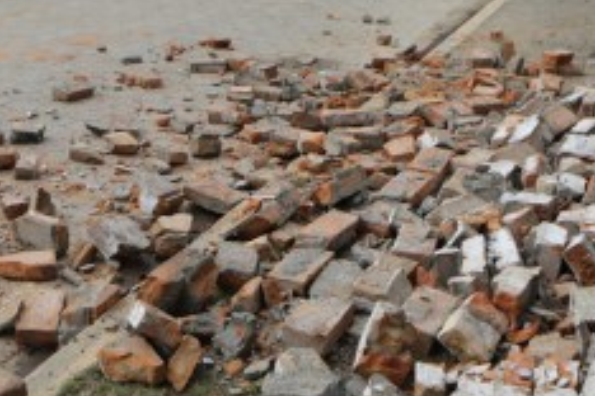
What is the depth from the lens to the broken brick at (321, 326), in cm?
366.7
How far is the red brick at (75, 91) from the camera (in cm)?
741.8
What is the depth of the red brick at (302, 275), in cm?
412.1
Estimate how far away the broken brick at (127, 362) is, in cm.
357.6
